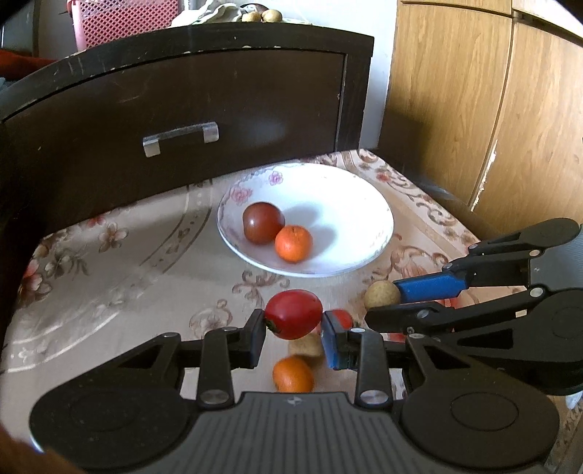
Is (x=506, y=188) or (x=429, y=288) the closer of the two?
(x=429, y=288)

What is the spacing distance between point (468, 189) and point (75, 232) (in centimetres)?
89.7

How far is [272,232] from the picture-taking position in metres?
0.259

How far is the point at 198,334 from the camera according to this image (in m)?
0.210

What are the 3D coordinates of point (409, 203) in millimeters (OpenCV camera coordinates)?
(160, -67, 347)

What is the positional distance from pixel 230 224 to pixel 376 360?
219 mm

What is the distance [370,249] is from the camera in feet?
0.833

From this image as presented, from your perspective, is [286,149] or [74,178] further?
[286,149]

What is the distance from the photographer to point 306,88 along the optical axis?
0.317 m

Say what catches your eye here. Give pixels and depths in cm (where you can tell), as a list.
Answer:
- small red tomato [343,318]
- white bowl [364,204]: 30.6 cm
- floral tablecloth [120,277]: 24.1 cm
- orange [293,243]: 24.5 cm
- dark red tomato [263,222]: 25.4 cm

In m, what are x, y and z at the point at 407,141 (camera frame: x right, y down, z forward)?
(0.393, -0.380, 0.816)

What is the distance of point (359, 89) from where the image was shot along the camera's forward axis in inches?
13.59

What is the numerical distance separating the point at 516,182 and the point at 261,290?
0.690 meters

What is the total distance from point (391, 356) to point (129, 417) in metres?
0.090

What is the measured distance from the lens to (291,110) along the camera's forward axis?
33.0 cm

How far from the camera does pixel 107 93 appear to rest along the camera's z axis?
207 mm

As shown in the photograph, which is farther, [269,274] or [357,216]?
[357,216]

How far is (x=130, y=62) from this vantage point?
19.7 centimetres
